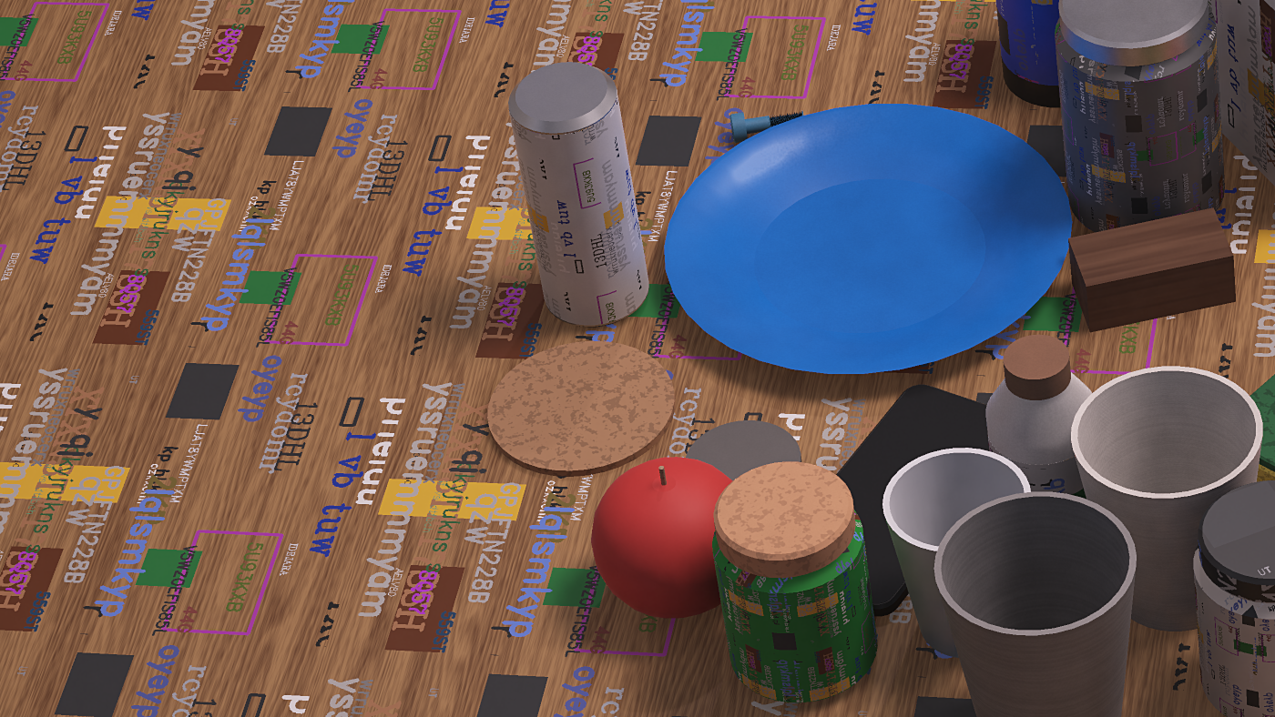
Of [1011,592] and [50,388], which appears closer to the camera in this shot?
[1011,592]

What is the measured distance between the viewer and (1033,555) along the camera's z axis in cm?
207.0

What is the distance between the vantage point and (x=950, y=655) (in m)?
2.133

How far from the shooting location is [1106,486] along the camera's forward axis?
2.063 meters

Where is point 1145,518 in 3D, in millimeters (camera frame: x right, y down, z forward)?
(225, 71, 2066)

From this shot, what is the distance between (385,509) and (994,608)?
1.088ft

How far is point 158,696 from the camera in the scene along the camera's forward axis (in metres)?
2.178

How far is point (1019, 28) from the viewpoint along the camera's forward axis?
7.821 ft

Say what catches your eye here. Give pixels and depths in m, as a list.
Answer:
- plate [868,238]: 2.347 m
- bolt [756,124]: 2.414 m

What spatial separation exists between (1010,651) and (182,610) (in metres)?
0.434

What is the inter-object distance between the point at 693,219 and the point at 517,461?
17.6cm

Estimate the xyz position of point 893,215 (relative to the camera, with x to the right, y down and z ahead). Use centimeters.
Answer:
(12.9, -7.2, 235.8)

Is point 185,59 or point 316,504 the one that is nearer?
point 316,504

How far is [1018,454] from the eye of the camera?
83.69 inches

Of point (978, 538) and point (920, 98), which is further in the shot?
point (920, 98)

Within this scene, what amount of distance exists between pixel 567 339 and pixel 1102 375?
10.58 inches

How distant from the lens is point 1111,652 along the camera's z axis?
79.53 inches

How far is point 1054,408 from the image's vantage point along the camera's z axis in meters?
2.115
